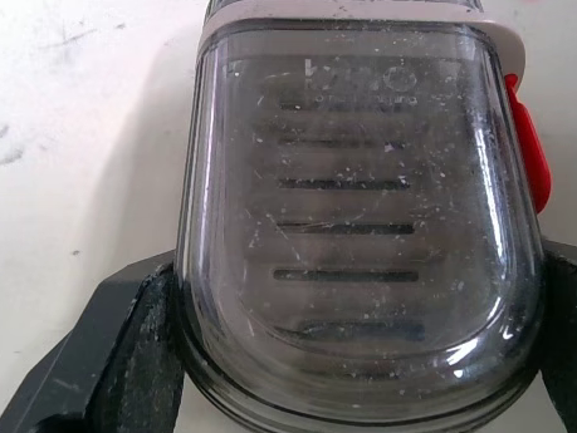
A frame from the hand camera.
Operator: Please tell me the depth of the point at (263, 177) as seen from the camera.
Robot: 8.7cm.
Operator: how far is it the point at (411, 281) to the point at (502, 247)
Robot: 1.7cm.
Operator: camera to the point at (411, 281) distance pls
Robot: 7.8cm.
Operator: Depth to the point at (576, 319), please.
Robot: 7.5cm.
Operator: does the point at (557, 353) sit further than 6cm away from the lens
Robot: Yep.
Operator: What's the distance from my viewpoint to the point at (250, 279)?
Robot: 7.9cm.
